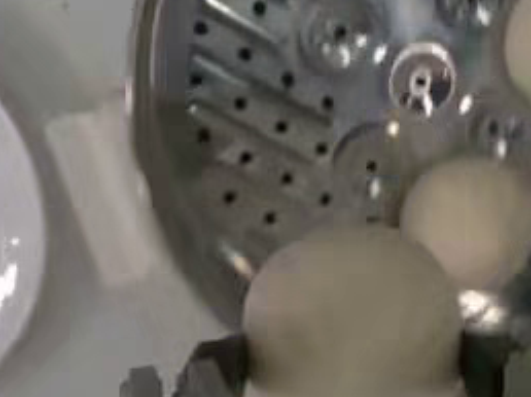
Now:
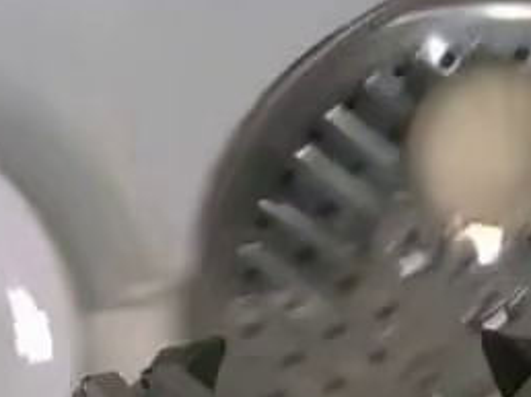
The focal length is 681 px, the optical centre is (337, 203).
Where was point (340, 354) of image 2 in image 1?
[286, 148]
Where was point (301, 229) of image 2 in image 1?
[238, 32]
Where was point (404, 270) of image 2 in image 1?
[339, 63]
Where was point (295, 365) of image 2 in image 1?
[249, 163]
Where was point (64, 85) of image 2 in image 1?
out of view
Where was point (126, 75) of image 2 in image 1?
out of view
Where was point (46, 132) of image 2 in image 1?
out of view
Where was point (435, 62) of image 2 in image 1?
out of view
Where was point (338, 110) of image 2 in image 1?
out of view
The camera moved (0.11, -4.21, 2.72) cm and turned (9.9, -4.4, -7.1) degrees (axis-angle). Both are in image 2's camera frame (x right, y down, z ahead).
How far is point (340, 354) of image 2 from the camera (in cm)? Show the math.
In image 1: (286, 148)
Lens distortion: small
With the camera's turn undone = (286, 148) rotated by (-9.9, 4.4, 7.1) degrees = (338, 263)
Shift in y = 263 - 354 = -91 px
Pixels from centre = 263 - 203 = 60 px
Depth = (focal length · move down - pixels from centre · move ahead) / shift = (681 · (-4.21) - 60 · 2.72) / (-91) = (-2867.01 - 163.2) / (-91) = -3030.21 / (-91) = 33.3 cm
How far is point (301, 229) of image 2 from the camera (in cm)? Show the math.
In image 1: (238, 32)
Lens distortion: small
With the camera's turn undone = (238, 32) rotated by (-9.9, 4.4, 7.1) degrees = (307, 146)
Shift in y = 146 - 229 = -83 px
Pixels from centre = 146 - 203 = -57 px
Depth = (focal length · move down - pixels from centre · move ahead) / shift = (681 · (-4.21) - (-57) · 2.72) / (-83) = (-2867.01 - (-155.04)) / (-83) = -2711.97 / (-83) = 32.7 cm
